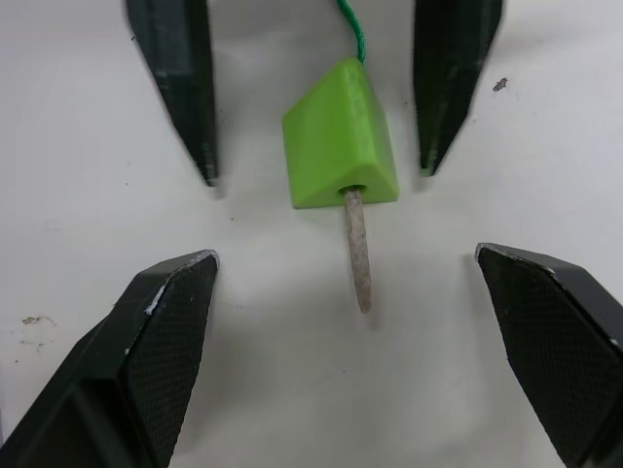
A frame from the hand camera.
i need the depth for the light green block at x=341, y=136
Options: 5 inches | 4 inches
4 inches
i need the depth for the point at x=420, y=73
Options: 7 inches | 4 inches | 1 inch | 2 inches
4 inches
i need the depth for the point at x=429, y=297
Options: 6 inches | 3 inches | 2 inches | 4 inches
4 inches
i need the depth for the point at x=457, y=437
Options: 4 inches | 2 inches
4 inches
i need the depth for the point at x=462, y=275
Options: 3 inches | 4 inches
4 inches
